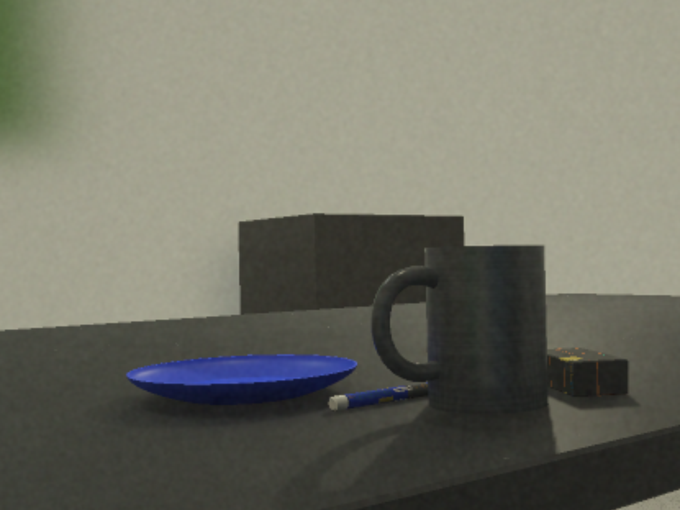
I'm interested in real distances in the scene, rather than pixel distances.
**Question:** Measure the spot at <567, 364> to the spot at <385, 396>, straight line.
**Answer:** ~11 centimeters.

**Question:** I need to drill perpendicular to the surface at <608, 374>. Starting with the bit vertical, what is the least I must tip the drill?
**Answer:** ~90°.

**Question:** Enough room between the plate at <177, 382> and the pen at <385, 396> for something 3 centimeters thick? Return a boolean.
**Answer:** False

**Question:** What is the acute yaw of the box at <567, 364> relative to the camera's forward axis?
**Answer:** ~7°.

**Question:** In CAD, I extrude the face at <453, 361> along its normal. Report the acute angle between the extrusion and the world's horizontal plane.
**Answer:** ~0°.

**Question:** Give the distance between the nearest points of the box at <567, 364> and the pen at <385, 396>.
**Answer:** ~6 centimeters.

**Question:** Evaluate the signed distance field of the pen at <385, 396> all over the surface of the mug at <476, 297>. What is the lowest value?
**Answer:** ~1 centimeter.

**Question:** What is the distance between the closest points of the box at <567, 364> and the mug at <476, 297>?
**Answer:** ~2 centimeters.

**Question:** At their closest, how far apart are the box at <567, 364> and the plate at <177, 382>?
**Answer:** ~11 centimeters.

